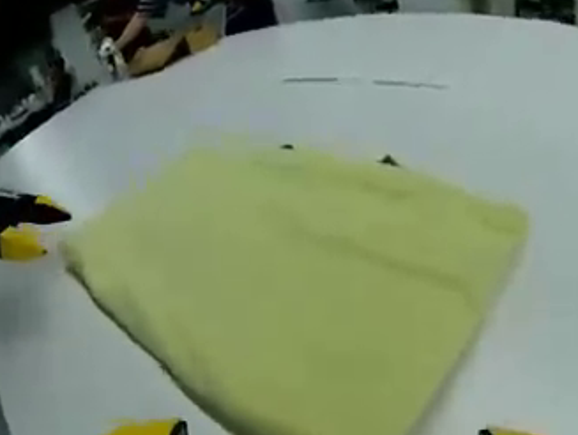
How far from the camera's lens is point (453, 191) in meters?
0.24

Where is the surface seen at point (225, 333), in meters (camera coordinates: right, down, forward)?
(-0.038, 0.067, 0.212)

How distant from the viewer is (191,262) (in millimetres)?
272

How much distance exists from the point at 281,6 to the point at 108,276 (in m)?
2.92

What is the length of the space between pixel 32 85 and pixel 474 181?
5.66 meters

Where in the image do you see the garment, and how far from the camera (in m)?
(297, 287), 0.222 m

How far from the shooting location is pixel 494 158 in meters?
0.27

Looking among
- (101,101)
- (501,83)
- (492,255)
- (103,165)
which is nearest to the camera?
(492,255)

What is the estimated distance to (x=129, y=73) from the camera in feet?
4.52

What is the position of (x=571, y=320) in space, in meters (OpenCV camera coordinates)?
(0.142, 0.050, 0.144)

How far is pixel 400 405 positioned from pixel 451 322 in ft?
0.17

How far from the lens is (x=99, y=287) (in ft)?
0.94

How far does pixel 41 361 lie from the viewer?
24.2 cm

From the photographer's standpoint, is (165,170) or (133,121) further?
(133,121)

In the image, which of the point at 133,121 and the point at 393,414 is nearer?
the point at 393,414

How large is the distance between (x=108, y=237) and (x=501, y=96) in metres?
0.44

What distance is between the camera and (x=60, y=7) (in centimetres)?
399.3

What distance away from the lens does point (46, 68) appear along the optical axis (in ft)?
13.65
